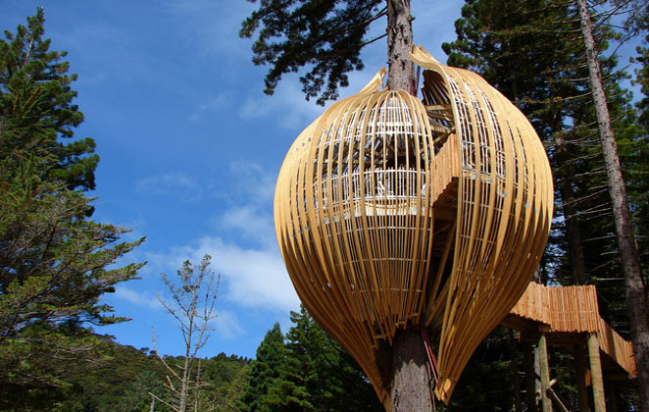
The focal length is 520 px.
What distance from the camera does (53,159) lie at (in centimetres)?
1745

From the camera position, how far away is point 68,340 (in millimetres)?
12516

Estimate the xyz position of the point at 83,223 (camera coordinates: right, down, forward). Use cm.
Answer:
(-731, 52, 1577)

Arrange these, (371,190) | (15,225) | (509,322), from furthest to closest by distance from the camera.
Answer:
(15,225) → (509,322) → (371,190)

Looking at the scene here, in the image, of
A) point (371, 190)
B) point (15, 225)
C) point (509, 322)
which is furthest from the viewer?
point (15, 225)

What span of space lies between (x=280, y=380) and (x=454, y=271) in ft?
66.6

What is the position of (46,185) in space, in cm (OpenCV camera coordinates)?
(-823, -60, 1537)

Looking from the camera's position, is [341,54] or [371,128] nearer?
[371,128]

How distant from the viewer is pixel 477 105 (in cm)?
593

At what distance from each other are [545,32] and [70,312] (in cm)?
1432

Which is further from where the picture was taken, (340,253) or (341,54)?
(341,54)

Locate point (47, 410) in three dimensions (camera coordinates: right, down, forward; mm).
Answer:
(-7190, 5306, 13469)

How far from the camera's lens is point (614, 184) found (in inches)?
377

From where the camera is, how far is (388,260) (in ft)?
18.3

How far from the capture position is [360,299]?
5.82 m

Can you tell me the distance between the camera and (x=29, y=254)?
14859mm

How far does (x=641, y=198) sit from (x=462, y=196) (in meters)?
14.2

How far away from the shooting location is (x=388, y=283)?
5641 millimetres

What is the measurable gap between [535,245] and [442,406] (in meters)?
10.1

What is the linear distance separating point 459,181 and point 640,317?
18.0 ft

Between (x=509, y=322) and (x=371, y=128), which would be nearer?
(x=371, y=128)

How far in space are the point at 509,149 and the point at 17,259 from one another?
45.6 ft

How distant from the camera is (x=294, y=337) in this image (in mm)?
25281
